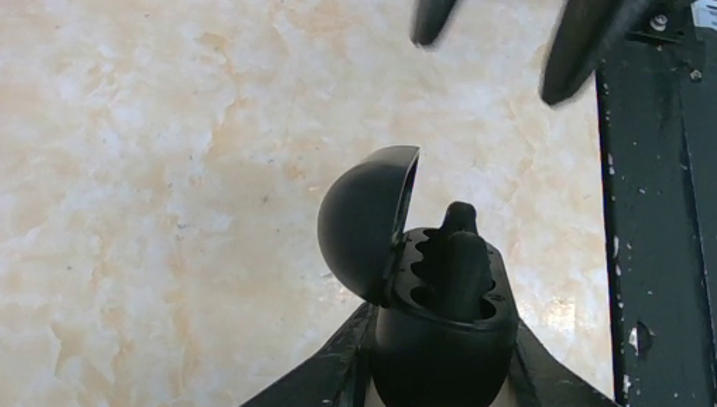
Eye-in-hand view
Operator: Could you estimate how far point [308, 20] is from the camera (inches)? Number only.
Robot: 18
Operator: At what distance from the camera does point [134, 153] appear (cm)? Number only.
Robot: 39
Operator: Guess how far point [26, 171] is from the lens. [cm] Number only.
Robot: 38
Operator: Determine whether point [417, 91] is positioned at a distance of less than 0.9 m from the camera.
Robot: yep
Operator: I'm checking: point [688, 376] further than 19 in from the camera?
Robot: nope
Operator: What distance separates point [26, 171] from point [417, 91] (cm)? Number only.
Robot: 25
